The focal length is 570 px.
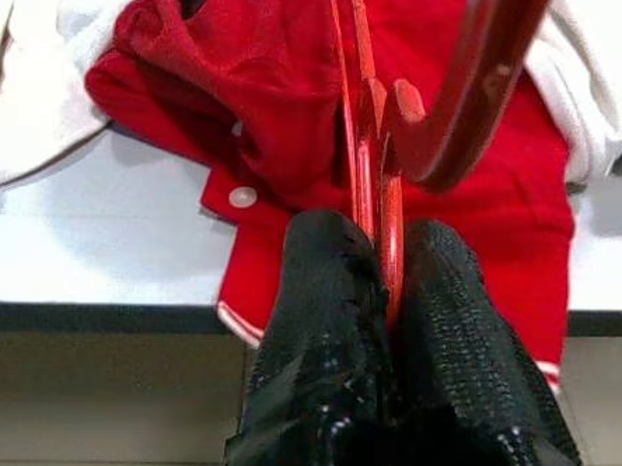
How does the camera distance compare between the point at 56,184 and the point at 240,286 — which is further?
the point at 56,184

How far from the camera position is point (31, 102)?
0.246m

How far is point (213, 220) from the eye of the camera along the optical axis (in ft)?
0.735

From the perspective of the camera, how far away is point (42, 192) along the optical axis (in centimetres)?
23.1

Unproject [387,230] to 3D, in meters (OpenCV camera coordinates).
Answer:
(0.011, 0.000, 0.080)

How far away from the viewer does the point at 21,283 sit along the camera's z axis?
202mm

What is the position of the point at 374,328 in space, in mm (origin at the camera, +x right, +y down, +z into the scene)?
(8, 11, 65)

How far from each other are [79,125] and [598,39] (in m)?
0.237

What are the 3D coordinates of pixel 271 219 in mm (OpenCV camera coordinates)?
(-15, -5, 216)

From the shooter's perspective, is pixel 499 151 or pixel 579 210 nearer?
pixel 499 151

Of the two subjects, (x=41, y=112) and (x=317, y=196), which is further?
(x=41, y=112)

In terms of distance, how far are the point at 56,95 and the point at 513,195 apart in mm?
201

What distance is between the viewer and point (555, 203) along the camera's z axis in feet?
0.663

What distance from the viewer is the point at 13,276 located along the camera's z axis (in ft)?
0.667

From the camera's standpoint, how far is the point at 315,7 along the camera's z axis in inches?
9.13

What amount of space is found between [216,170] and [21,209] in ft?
0.254

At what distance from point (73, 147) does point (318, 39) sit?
12.0 cm

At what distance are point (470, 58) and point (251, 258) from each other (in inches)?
6.50

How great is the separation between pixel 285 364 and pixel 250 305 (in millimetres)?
131

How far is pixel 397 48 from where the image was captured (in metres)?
0.234

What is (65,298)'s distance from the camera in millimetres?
198
